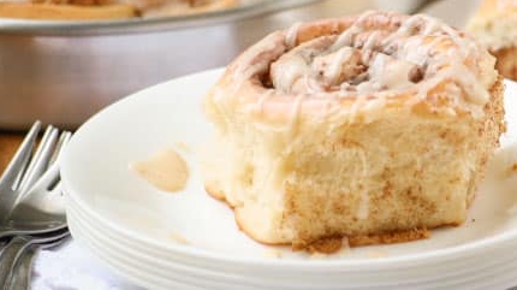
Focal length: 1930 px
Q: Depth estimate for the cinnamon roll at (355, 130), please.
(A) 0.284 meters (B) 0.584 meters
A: (B)
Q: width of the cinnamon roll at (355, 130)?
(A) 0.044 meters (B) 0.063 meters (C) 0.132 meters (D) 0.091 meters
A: (D)
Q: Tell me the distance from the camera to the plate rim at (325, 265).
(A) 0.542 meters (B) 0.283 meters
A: (A)
